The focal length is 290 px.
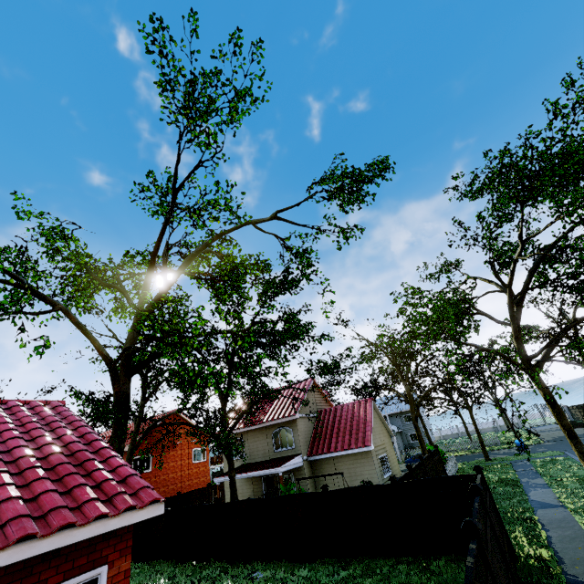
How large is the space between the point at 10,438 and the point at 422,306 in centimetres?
1222

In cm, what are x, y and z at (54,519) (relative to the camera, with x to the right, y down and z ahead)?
(-404, 386, 496)

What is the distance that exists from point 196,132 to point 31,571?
47.2 ft

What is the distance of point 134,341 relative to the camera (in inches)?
700

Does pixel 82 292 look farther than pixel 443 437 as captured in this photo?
No

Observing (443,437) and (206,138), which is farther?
(443,437)

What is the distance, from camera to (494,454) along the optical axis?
101ft

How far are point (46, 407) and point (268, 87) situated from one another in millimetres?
16921

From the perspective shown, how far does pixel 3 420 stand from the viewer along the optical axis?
7.56 metres

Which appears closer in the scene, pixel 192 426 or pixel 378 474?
pixel 192 426

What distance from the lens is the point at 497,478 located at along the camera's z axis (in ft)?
64.5

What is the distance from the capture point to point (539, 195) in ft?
33.6

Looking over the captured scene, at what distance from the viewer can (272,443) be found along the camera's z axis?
933 inches

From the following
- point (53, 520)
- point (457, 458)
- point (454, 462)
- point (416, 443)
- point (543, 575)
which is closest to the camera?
point (53, 520)

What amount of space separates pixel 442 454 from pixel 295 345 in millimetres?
20080

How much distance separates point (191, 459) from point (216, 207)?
29324 mm

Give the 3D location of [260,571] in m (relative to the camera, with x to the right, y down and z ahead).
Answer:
(-1.29, 11.46, 11.96)

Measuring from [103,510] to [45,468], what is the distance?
200 centimetres

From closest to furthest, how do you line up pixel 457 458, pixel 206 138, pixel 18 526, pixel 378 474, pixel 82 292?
pixel 18 526
pixel 206 138
pixel 82 292
pixel 378 474
pixel 457 458

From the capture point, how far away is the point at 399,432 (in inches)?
2008

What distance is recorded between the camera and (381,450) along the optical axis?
22594mm

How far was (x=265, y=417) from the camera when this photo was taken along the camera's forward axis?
24938 mm

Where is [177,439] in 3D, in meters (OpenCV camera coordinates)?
(-12.37, 15.92, 31.55)
